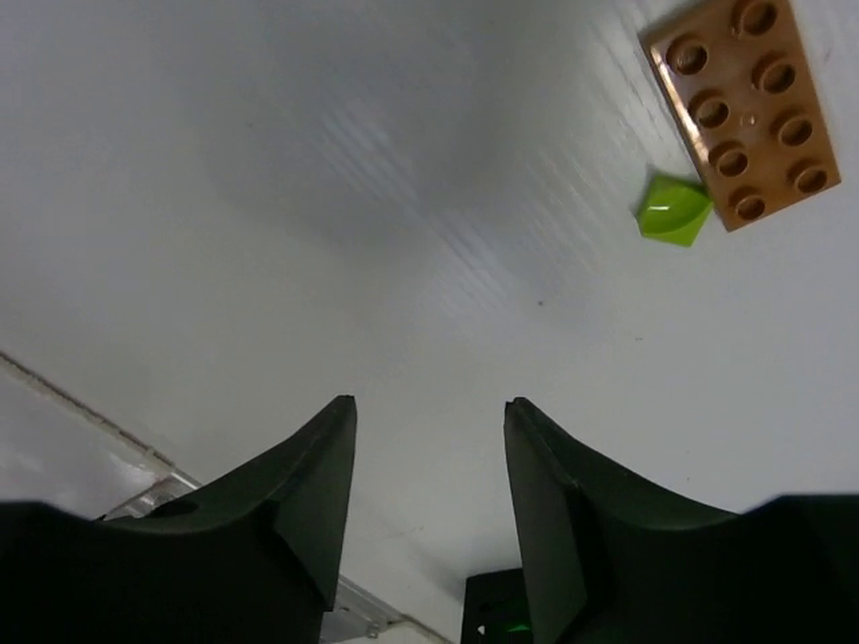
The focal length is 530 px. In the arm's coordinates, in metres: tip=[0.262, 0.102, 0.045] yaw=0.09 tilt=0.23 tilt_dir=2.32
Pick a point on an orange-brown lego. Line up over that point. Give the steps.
Orange-brown lego: at (729, 63)
Where the gripper would land: (454, 280)
Gap right in the image ≈ 0.071 m
Gap up in the image ≈ 0.079 m
Image right, in the arm's axes = (cos(yaw), sin(yaw)) = (cos(0.09), sin(0.09)) = (0.996, 0.090)
Image up, in the arm's axes = (-sin(yaw), cos(yaw)) = (-0.090, 0.996)
Move = gap right × image right + gap up × image up = 0.071 × (0.996, 0.090) + 0.079 × (-0.090, 0.996) = (0.064, 0.085) m
Goal = tip + move = (0.262, 0.102) + (0.064, 0.085) = (0.326, 0.187) m
Distance to move = √(0.064² + 0.085²) = 0.106 m
Lined up before moving (within 0.02 m)? 0.106 ≥ 0.02, so no
